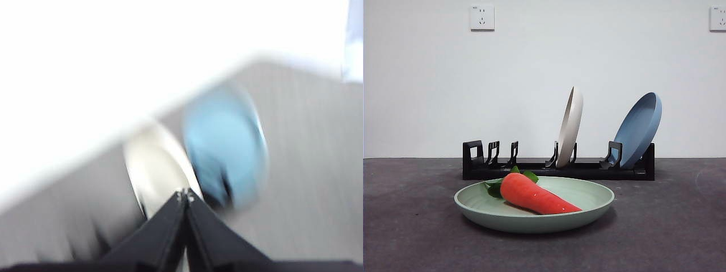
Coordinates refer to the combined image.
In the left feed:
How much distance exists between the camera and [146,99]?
934mm

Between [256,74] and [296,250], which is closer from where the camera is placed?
[296,250]

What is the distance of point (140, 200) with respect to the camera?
63.2 cm

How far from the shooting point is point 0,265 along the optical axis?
634 millimetres

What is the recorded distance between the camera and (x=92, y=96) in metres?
0.83

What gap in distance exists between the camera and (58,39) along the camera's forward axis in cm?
71.8

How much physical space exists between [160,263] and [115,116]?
840 millimetres

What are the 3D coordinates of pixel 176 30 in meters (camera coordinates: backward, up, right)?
(-0.895, 0.290, -0.015)

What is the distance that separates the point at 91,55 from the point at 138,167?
324mm

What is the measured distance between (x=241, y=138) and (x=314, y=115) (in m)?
0.32

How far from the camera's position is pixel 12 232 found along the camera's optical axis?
0.70 metres

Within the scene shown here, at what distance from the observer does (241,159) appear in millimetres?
618

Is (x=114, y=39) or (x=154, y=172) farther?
(x=114, y=39)

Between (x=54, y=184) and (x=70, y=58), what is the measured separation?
0.31 metres

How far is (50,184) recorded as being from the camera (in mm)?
807

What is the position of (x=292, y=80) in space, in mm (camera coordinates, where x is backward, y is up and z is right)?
(-983, 168, 335)

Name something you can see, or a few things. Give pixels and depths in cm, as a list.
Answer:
- cream plate (154,165): 60.4 cm
